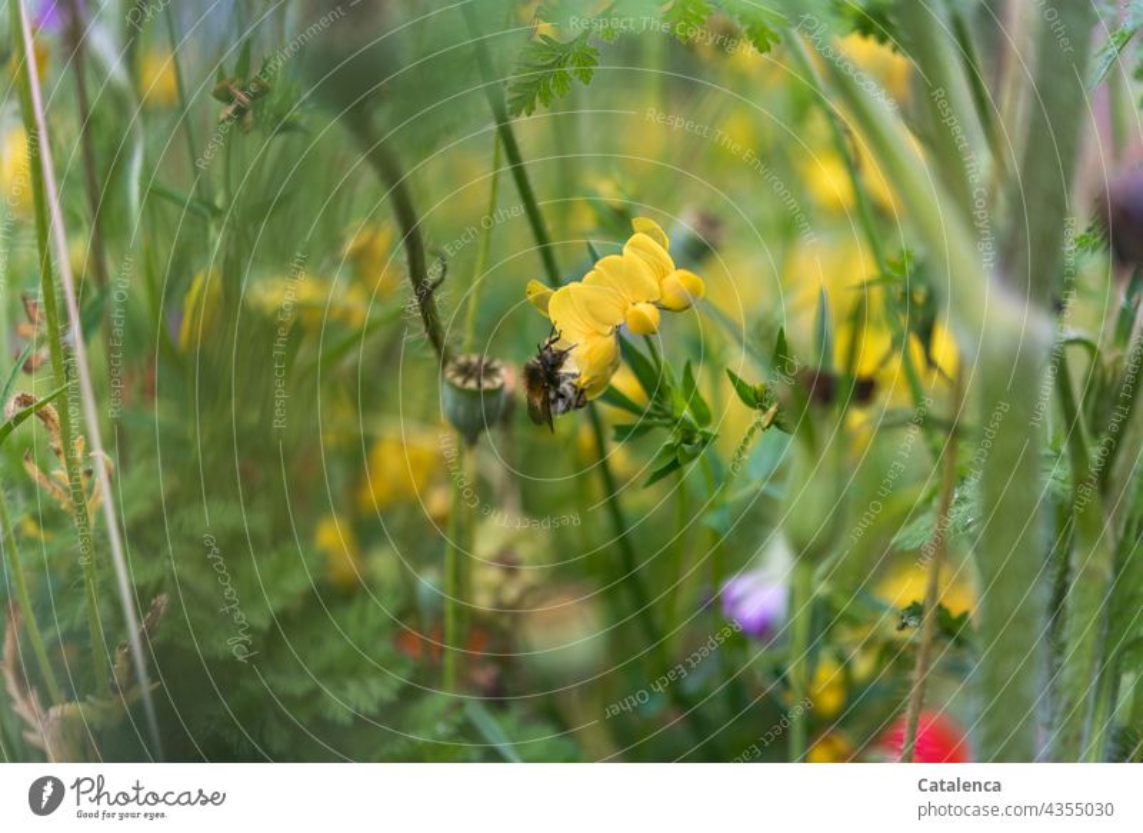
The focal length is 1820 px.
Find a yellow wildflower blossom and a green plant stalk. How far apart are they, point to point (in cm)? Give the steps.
Yellow wildflower blossom: pixel (615, 303), depth ≈ 27.9 cm
Green plant stalk: pixel (595, 420), depth ≈ 28.8 cm
Difference across the image ≈ 1.8 cm
Depth difference = 28.8 - 27.9 = 0.9 cm
Straight-line distance = √(difference across the image² + depth difference²) = √(1.8² + 0.9²) = 2.0 cm
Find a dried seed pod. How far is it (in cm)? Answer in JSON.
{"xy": [473, 393], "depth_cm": 28.1}
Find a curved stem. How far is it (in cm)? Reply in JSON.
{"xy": [932, 586], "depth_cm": 28.0}
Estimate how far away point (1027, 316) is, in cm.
27.6
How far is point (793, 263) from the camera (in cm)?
31.2
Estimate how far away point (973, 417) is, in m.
0.28
